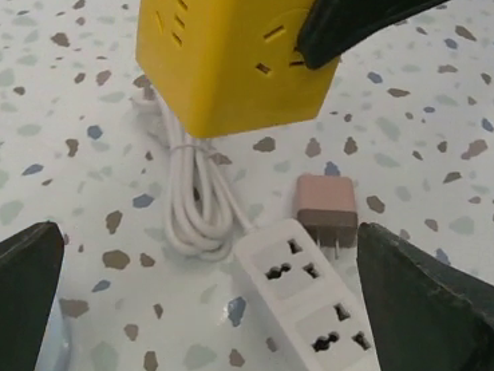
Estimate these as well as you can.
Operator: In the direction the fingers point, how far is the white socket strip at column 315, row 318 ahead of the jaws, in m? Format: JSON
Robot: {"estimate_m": 0.046}
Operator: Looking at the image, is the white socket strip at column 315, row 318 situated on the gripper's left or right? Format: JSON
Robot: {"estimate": "right"}
